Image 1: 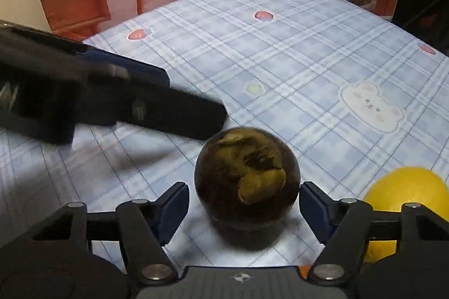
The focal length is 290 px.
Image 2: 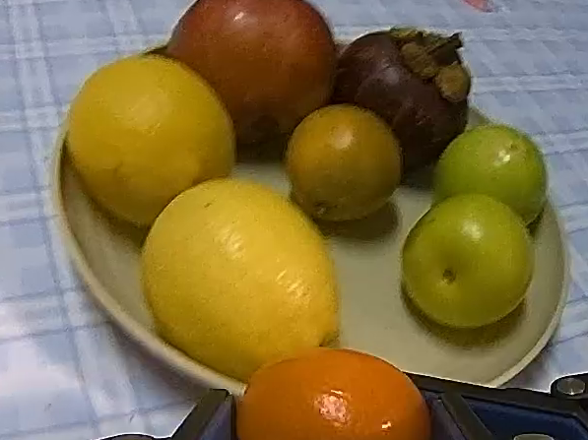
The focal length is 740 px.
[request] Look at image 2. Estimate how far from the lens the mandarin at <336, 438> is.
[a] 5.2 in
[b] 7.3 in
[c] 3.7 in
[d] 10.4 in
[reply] [a] 5.2 in
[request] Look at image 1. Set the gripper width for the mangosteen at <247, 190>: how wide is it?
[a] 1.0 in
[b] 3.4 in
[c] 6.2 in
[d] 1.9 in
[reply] [d] 1.9 in
